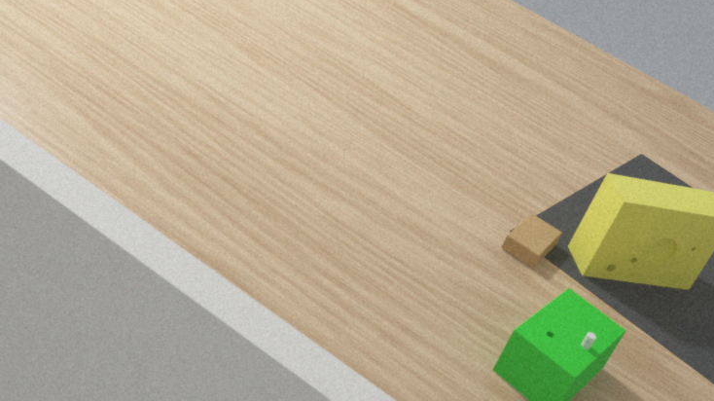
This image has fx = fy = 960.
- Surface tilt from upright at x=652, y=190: 90 deg
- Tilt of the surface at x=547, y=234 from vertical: 90 deg
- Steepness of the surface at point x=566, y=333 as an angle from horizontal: 0 deg
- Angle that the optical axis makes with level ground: 34 deg
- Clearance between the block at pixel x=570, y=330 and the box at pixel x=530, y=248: 7.0 cm
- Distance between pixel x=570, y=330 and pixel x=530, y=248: 13.1 cm
